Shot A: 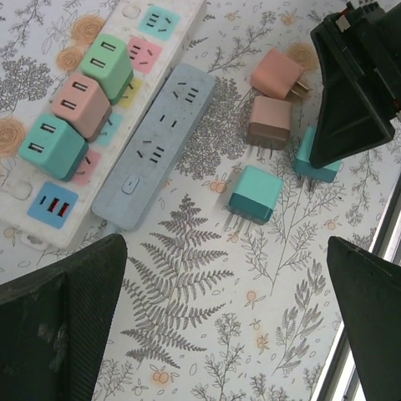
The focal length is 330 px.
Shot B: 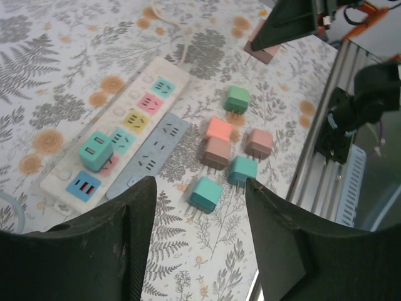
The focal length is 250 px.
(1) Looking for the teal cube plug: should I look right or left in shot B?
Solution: Left
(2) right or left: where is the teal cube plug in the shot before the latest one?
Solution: Left
